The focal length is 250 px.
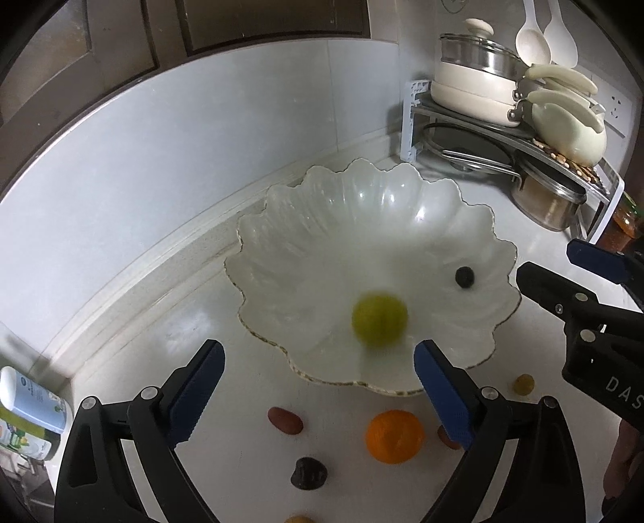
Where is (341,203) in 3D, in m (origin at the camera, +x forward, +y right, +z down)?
(0.308, 0.029, -0.089)

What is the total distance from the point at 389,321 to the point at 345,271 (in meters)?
0.078

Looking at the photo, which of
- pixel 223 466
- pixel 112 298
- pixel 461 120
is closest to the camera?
pixel 223 466

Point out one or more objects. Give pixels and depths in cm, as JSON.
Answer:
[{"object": "counter", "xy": [141, 333], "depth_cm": 25.1}, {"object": "scalloped white bowl", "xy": [322, 225], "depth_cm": 30.3}]

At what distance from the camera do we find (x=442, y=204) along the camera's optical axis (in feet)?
0.902

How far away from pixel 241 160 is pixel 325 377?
270mm

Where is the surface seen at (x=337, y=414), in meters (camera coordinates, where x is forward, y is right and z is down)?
(0.185, 0.016, 0.121)

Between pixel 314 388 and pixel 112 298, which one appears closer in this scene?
pixel 314 388

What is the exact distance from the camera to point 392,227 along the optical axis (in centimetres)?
30.2

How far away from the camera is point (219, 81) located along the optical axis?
196 mm

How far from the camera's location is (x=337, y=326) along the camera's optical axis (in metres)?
0.229

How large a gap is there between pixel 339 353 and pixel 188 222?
0.779 feet

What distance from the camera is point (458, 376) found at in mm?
75

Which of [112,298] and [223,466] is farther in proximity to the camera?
[112,298]

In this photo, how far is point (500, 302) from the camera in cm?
17.1

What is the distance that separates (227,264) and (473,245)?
0.259 metres

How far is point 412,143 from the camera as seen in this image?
39.0 centimetres

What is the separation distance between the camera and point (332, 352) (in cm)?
20.1
